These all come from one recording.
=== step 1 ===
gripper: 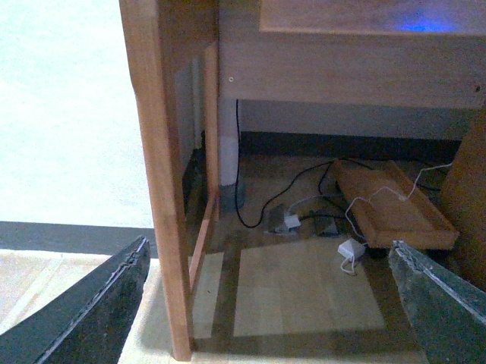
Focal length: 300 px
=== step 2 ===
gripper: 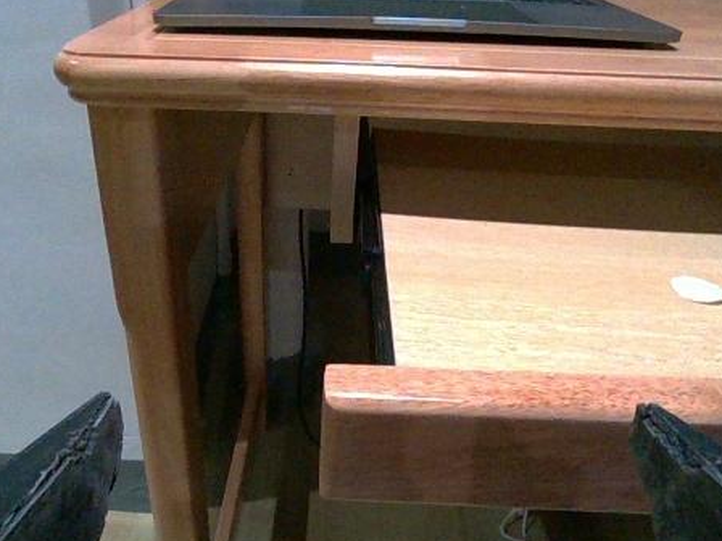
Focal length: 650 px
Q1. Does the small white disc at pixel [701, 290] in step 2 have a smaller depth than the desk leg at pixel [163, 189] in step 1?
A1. Yes.

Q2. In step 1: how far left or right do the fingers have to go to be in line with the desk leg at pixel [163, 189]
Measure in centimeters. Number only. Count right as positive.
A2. -11.3

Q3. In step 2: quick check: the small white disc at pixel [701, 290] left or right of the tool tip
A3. right

